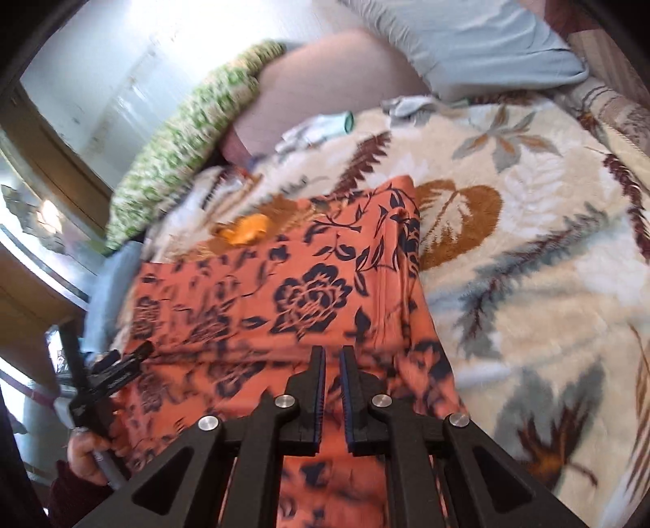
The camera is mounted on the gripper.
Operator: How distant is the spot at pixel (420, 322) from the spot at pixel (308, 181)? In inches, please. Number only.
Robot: 11.4
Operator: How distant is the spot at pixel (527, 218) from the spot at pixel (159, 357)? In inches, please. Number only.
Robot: 17.7
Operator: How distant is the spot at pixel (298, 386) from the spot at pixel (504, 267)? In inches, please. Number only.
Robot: 6.9
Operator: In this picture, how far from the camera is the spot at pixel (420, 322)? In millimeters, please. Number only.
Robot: 161
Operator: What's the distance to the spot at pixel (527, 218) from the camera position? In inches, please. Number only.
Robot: 7.0
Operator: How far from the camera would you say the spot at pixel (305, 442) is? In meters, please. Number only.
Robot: 0.061
